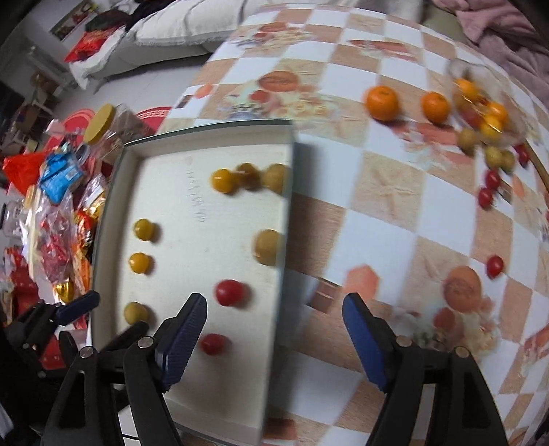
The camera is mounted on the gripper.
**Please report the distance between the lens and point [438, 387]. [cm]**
approximately 5.3 centimeters

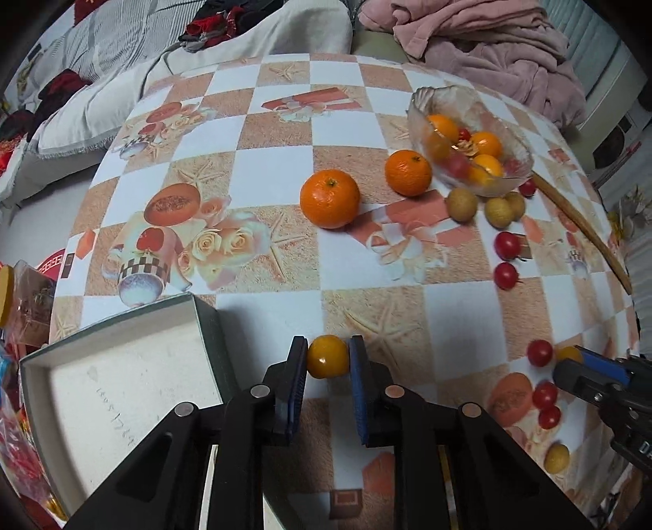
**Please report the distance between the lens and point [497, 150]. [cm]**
approximately 18.0 centimeters

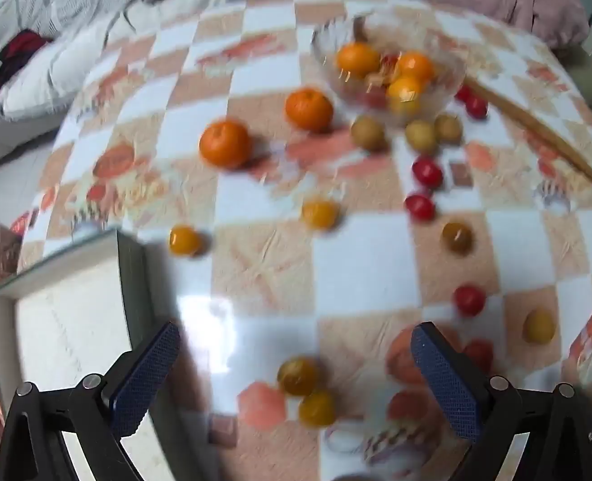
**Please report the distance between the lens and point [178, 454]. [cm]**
approximately 12.7 centimeters

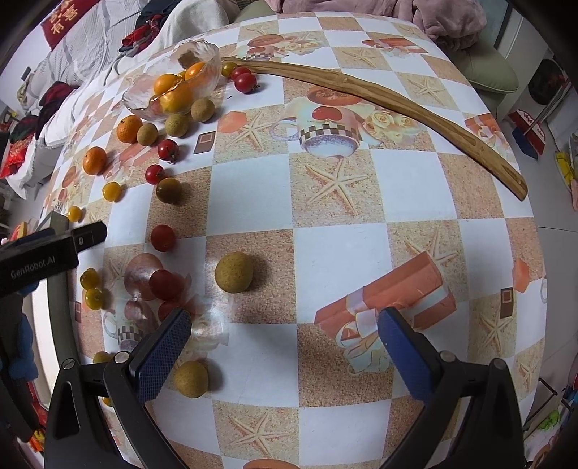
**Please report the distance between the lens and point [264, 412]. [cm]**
approximately 12.8 centimeters

